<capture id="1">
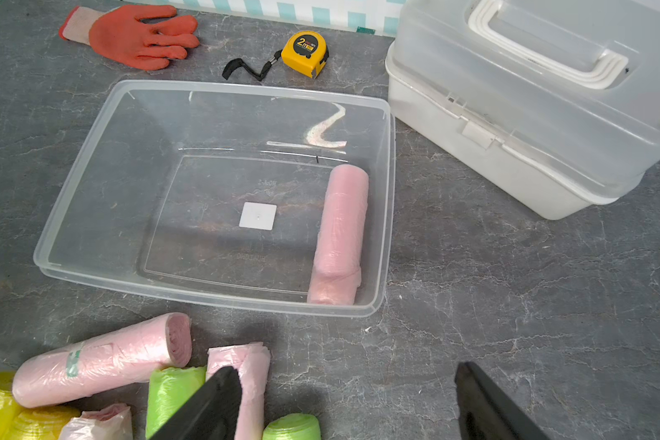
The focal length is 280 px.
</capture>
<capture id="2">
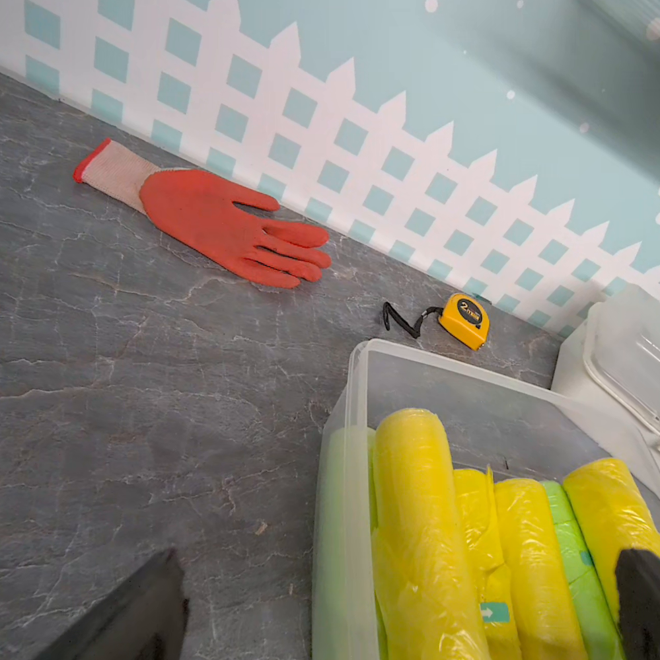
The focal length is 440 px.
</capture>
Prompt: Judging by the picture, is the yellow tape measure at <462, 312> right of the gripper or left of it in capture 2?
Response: right

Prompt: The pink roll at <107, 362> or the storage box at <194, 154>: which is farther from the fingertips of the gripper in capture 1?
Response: the storage box

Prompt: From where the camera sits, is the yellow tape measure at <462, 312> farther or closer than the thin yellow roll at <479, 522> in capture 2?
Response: farther

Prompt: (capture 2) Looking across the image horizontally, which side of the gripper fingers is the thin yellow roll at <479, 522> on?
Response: right

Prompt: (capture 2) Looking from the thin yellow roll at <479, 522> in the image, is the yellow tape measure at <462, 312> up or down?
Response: up

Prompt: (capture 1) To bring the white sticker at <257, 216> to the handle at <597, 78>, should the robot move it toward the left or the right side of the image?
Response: right

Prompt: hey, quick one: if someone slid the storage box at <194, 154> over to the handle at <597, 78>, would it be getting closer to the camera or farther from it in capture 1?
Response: closer

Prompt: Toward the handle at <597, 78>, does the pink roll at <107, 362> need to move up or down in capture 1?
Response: up

